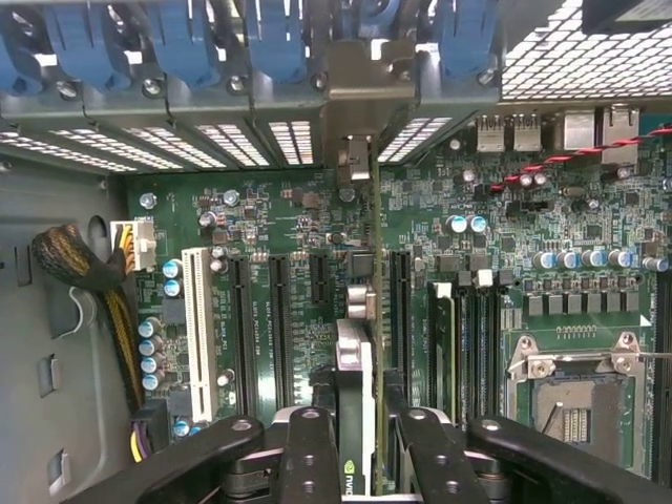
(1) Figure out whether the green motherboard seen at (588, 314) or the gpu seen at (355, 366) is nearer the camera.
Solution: The gpu.
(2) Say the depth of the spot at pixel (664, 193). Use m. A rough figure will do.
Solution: 0.22 m.
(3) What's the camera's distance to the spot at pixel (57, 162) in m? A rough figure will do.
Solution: 0.15 m.
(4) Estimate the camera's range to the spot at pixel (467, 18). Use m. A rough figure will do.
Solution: 0.09 m.
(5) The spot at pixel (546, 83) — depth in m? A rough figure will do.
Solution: 0.15 m.
